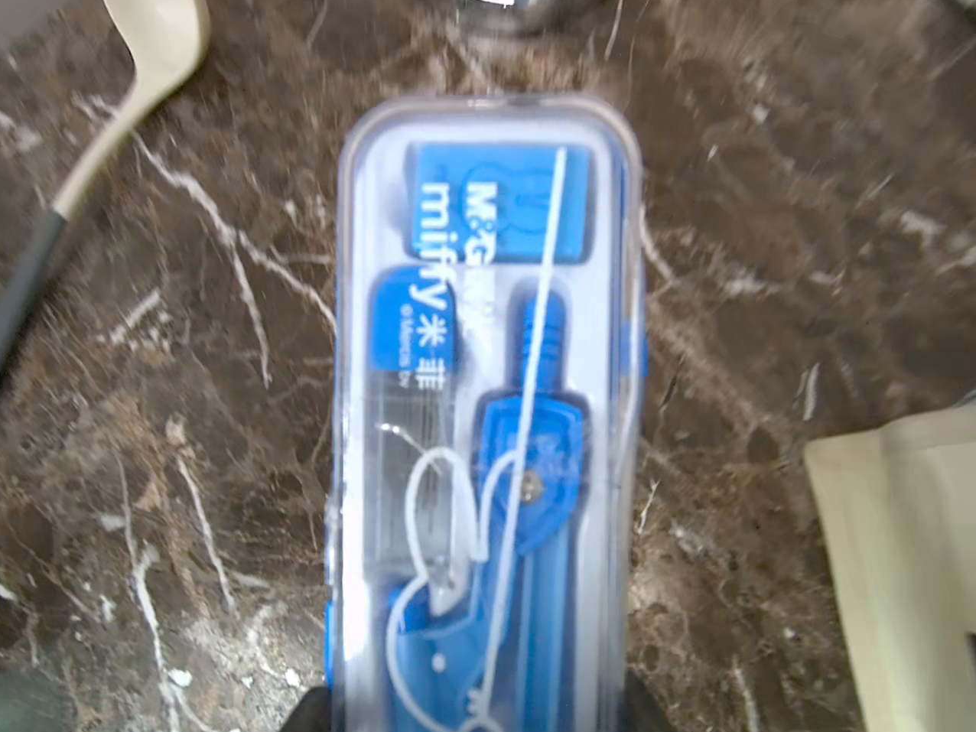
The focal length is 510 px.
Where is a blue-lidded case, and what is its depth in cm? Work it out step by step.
Location: (486, 216)
Edge pixels: (333, 482), (631, 492)
Size in pixels = sqrt((631 - 333)^2 + (492 - 482)^2) = 298 px
True size ≈ 4.7 cm
Depth = focal length * true size / size in pixels = 510 * 4.7 / 298 = 8.0 cm
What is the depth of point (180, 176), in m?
0.313
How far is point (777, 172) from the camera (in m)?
0.272
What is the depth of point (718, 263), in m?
0.266
